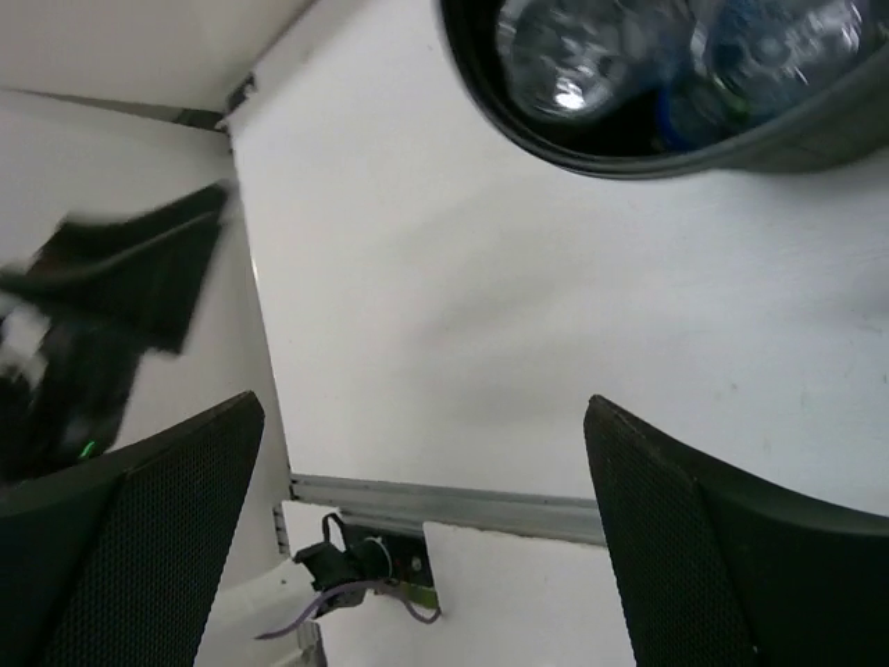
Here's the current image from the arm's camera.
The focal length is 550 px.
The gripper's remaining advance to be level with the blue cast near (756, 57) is 22.9 centimetres.
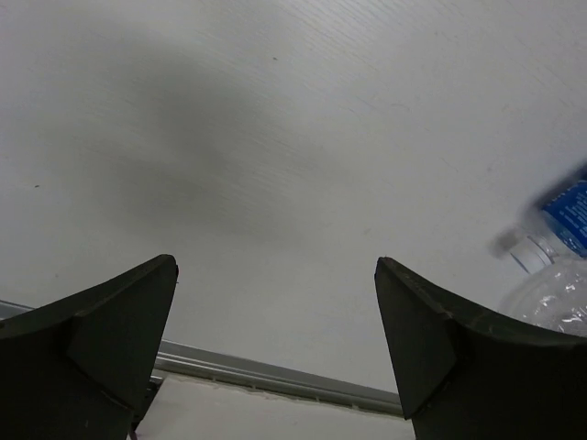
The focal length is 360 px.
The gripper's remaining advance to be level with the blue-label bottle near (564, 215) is 12.4 centimetres.
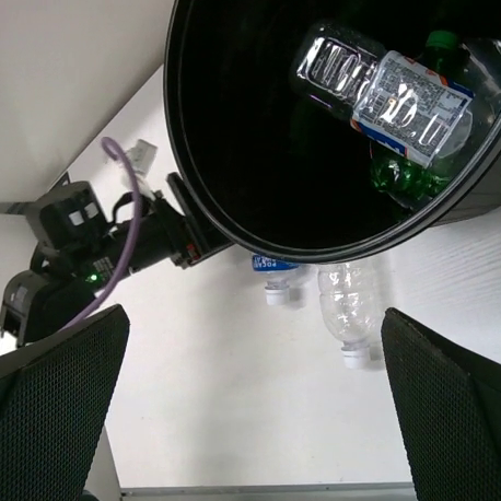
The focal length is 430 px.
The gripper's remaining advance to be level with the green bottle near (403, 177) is 24.6 centimetres.
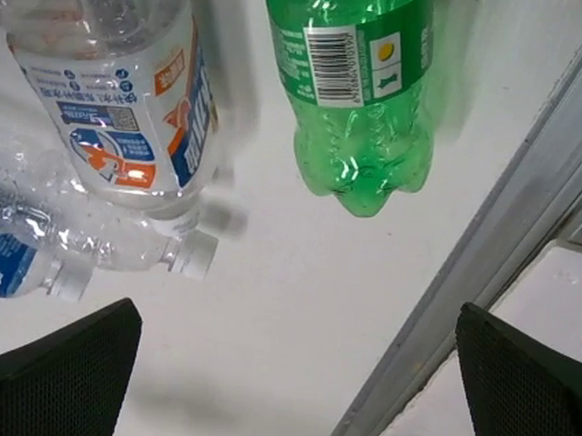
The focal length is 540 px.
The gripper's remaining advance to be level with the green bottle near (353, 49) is 7.9 centimetres.
